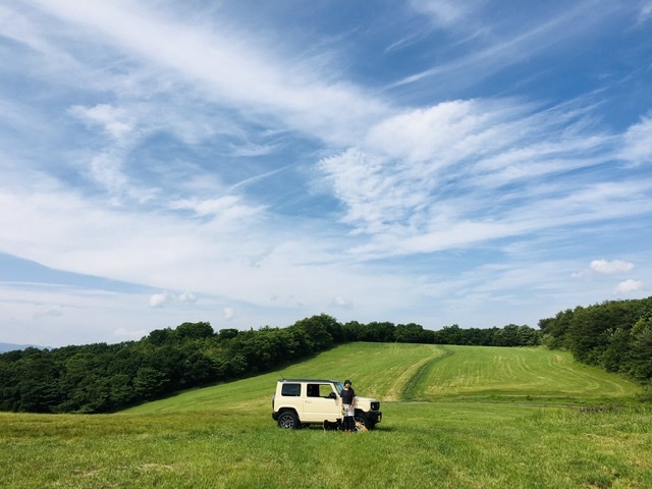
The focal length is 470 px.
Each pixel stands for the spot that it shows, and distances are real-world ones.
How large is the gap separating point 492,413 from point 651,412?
58.8 feet

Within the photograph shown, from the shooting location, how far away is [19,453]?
1499cm

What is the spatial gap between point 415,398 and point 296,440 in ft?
174

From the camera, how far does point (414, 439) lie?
17109 mm

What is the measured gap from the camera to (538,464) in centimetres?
1288

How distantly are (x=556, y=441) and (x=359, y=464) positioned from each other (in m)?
7.77

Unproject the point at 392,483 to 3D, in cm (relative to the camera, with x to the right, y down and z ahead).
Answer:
(155, 556, 1098)

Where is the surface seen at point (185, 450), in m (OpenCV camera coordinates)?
(-4.51, 6.64, 15.18)

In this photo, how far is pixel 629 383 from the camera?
76.8 meters

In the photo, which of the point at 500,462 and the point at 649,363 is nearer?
the point at 500,462

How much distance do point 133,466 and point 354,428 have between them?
10.9 meters

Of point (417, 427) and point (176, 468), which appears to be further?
point (417, 427)

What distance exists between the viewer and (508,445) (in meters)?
15.9

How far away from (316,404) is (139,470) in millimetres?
11596

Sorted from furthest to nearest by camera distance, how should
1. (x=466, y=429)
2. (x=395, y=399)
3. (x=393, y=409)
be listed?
1. (x=395, y=399)
2. (x=393, y=409)
3. (x=466, y=429)

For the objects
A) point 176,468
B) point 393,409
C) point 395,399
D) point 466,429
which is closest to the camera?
point 176,468

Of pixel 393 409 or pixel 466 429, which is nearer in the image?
pixel 466 429

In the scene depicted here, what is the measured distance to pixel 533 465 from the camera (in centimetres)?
1280

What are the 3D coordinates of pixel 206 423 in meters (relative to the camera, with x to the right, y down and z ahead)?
(-6.78, 10.12, 26.70)

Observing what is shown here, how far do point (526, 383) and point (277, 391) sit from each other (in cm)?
6478

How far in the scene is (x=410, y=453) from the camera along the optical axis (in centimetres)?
1422

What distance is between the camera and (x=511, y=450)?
586 inches

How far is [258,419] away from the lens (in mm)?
30703
